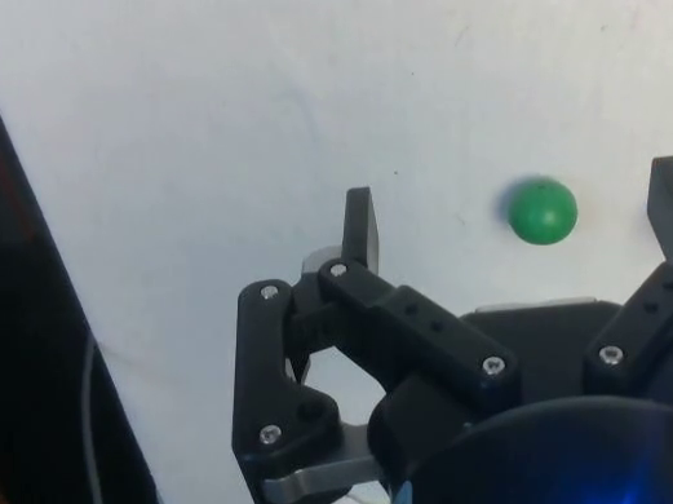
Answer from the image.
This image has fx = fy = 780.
### Do you know how wide the green ball at pixel <543, 212> is, in centimetres? Format: JSON
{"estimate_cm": 4.2}

### I want to know how far the green ball at pixel <543, 212> is from the camera. Use centimetres. Format: JSON
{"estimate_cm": 49.2}

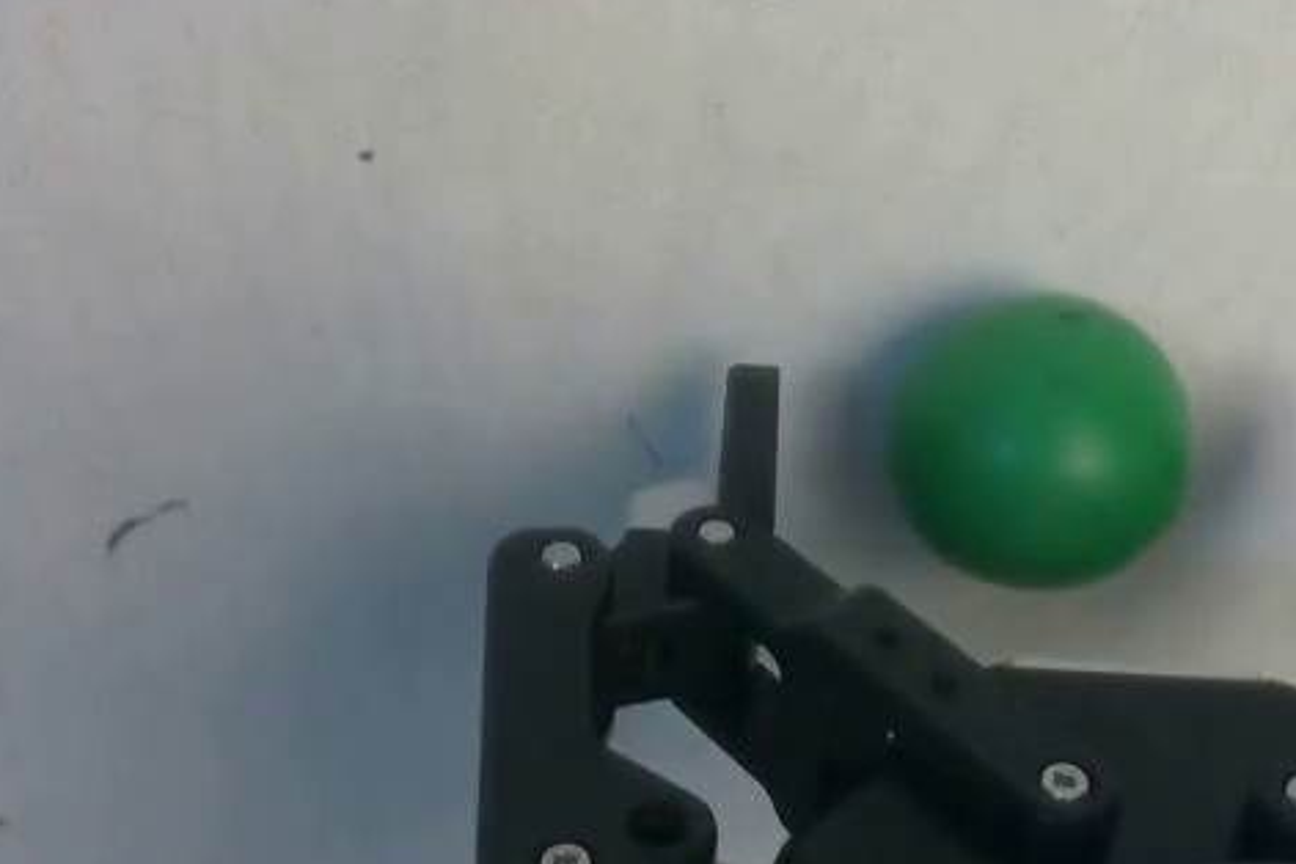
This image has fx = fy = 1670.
### Do you know how wide the ball at pixel <1041, 436> is, in centimetres? Format: JSON
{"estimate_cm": 4.3}

### I want to know how far the ball at pixel <1041, 436> is from the camera. Use centimetres. Format: JSON
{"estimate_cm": 22.6}

